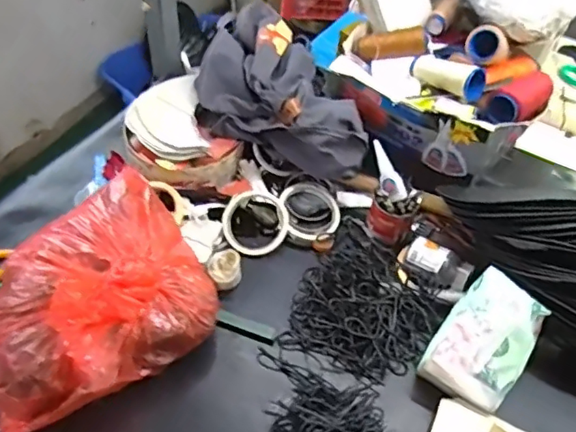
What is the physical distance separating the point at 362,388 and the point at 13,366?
0.374 meters

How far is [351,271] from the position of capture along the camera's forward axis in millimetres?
720

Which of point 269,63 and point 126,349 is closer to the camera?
point 126,349

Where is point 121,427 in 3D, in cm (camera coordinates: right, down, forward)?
(-18.1, 23.0, 60.4)

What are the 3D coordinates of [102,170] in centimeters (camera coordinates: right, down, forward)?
(-28.6, -7.1, 85.1)

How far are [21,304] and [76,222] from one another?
0.411ft

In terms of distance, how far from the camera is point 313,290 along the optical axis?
28.14 inches

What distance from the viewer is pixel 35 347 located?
1.873 feet

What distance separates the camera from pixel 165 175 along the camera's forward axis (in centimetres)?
81.0

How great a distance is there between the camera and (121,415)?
0.609 metres

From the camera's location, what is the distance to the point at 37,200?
844 mm

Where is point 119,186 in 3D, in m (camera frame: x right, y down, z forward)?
(-0.221, -0.039, 0.723)

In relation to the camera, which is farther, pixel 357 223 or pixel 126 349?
pixel 357 223

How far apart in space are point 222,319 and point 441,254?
0.981 ft

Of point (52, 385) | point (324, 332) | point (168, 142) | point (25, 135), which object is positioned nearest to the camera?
point (52, 385)

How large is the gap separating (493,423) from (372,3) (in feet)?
1.955

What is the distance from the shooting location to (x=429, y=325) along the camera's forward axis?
0.696 m

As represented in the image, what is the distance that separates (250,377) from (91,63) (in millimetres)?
1608

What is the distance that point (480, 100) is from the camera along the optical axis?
745 mm

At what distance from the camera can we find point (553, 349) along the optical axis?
707 mm

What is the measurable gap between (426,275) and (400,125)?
212 mm

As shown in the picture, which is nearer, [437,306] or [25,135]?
[437,306]

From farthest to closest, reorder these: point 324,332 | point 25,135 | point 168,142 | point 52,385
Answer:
point 25,135, point 168,142, point 324,332, point 52,385
